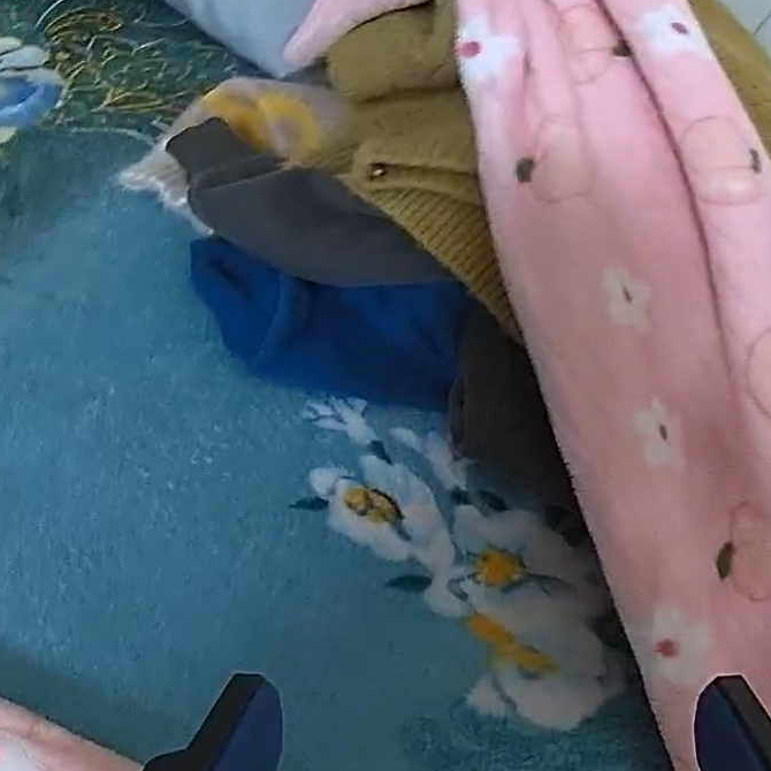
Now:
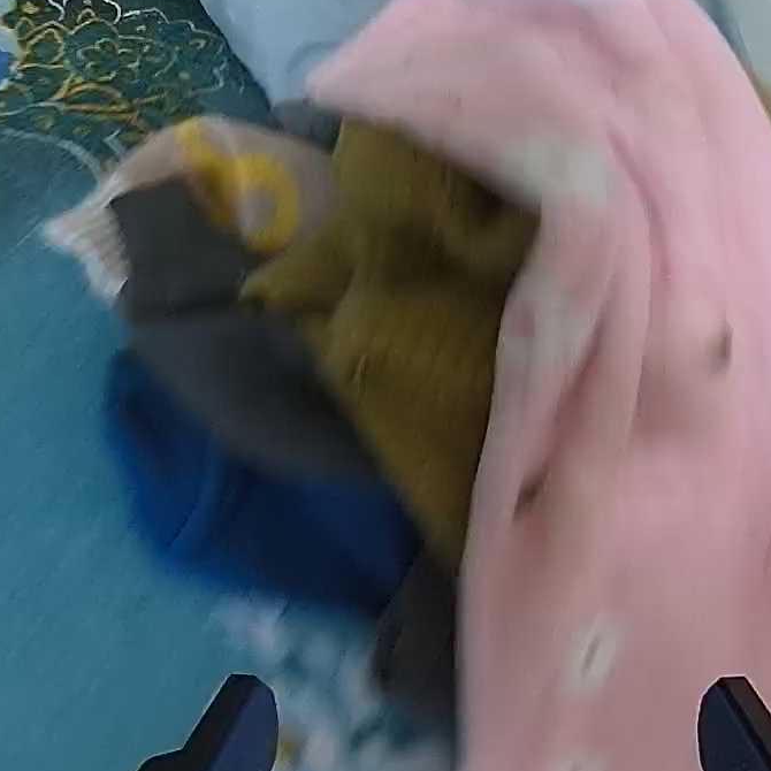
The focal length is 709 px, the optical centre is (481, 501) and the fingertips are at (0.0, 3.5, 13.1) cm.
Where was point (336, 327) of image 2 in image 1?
[357, 162]
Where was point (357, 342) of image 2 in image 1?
[373, 166]
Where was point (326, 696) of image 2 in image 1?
[416, 469]
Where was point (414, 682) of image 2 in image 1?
[494, 448]
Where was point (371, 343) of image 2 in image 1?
[380, 158]
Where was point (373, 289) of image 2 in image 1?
[378, 134]
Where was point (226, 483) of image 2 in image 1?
[297, 296]
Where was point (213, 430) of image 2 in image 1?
[277, 253]
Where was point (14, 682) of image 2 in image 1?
[136, 468]
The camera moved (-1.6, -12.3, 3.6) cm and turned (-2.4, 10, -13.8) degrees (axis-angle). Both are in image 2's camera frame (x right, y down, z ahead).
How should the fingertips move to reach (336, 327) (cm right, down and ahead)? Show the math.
Match in image 1: (357, 162)
Lens distortion: too large to triangulate
Depth ≈ 25.6 cm
Right of the camera ≈ -5.4 cm
Down from the camera ≈ -6.5 cm
From the fingertips = (right, down, depth) - fingertips = (-5.4, -6.5, 25.6) - (0.0, 3.5, 13.1) = (-5.4, -10.0, 12.5) cm
Between the fingers? no
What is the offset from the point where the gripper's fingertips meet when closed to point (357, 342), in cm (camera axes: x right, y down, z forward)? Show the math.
Match in image 1: (373, 166)
Lens distortion: too large to triangulate
Depth ≈ 25.0 cm
Right of the camera ≈ -4.5 cm
Down from the camera ≈ -5.8 cm
From the fingertips = (right, down, depth) - fingertips = (-4.5, -5.8, 25.0) - (0.0, 3.5, 13.1) = (-4.5, -9.3, 11.9) cm
Between the fingers? no
